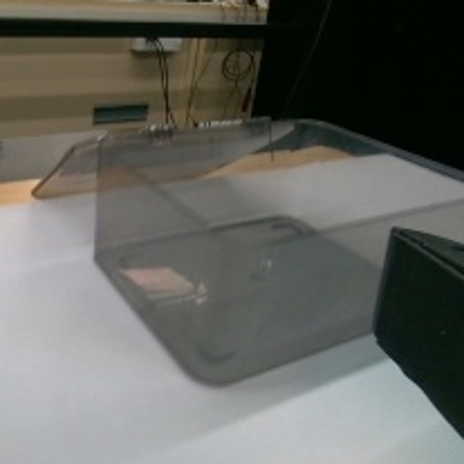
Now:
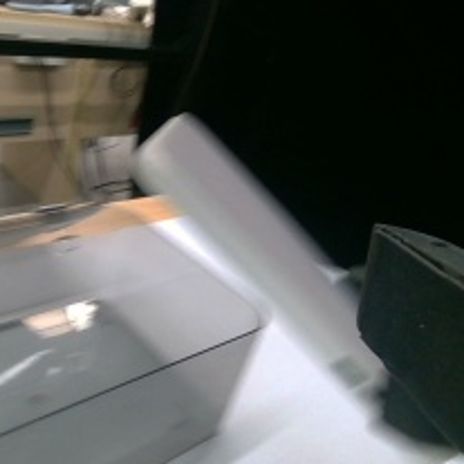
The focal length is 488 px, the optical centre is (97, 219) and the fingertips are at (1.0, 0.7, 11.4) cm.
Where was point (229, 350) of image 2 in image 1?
[459, 212]
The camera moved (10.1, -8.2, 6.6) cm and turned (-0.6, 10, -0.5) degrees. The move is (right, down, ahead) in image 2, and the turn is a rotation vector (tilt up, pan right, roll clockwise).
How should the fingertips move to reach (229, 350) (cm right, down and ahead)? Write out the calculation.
In image 1: (459, 212)
Lens distortion: small
Without the rotation = (459, 212) rotated by (0.6, -10, 0.5) degrees = (341, 210)
Shift in y = 210 - 350 = -140 px
Pixels from centre = 210 - 219 = -9 px
Depth = (focal length * move down - pixels from centre * move ahead) / shift = (488 * (-8.2) - (-9) * 6.6) / (-140) = (-4001.6 - (-59.4)) / (-140) = -3942.2 / (-140) = 28.2 cm
Right of the camera = (x - centre x) * depth / focal length = (229 - 97) * 28.2 / 488 = 7.6 cm
Down from the camera = (y - centre y) * depth / focal length = (350 - 219) * 28.2 / 488 = 7.6 cm
Offset = (right, down, depth) - fingertips = (7.6, 7.6, 28.2) - (1.0, 0.7, 11.4) = (6.6, 6.9, 16.8) cm
Is that point where the fingertips would close? no
